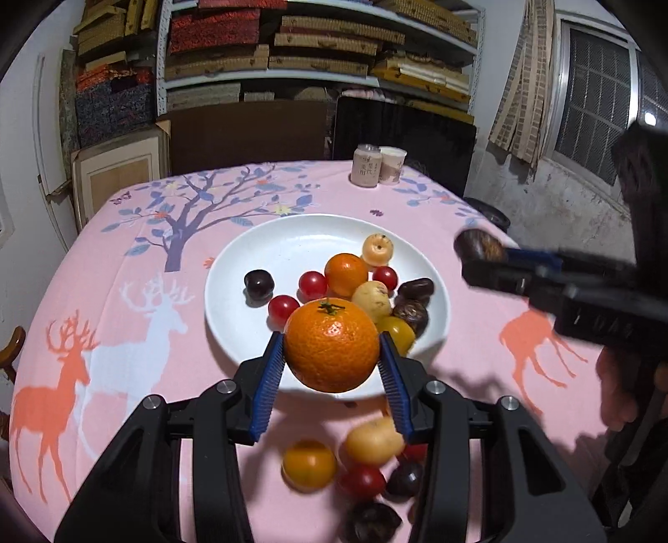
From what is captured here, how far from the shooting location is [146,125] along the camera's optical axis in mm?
924

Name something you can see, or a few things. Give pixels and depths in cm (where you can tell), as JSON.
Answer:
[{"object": "pink deer tablecloth", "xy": [125, 334], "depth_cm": 20.4}, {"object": "pale yellow apple-like fruit", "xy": [377, 249], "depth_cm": 31.0}, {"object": "white plate", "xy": [251, 267]}, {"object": "red tomato", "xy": [362, 480], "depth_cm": 12.9}]

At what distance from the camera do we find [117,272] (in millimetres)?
266

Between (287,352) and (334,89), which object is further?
(334,89)

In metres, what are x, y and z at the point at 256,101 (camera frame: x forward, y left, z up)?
(1.037, 0.373, 0.873)

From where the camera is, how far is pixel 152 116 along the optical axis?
36.44 inches

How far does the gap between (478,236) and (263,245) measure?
0.25 metres

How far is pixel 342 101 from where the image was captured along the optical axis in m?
1.07

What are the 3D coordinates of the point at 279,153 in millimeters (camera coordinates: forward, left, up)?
(1228, 270, 643)

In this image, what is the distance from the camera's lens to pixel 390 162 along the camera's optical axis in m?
0.55

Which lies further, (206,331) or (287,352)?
(206,331)

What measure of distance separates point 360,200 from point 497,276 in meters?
0.42

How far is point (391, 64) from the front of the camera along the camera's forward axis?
1056mm

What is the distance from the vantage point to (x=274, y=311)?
0.745 ft

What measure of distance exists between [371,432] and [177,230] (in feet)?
1.27

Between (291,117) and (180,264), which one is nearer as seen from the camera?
(180,264)

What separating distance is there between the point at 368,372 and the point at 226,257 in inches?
8.83

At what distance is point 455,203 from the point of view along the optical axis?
54.2 centimetres
